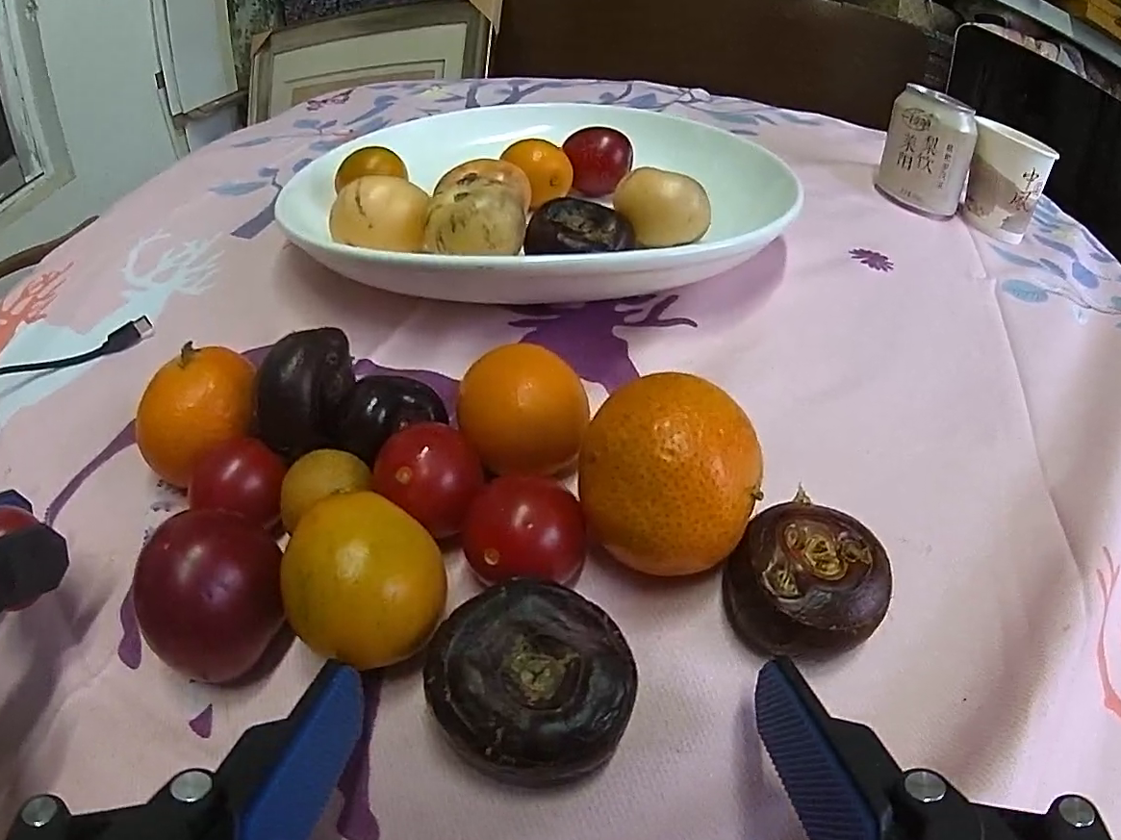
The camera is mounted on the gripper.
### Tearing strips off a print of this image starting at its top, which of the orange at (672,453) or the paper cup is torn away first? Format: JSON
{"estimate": "the paper cup"}

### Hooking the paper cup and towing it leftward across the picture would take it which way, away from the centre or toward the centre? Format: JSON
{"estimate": "toward the centre"}

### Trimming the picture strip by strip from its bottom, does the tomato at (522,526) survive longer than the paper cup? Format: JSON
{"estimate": "no"}

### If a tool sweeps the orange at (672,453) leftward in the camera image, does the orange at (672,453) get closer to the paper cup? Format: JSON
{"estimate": "no"}

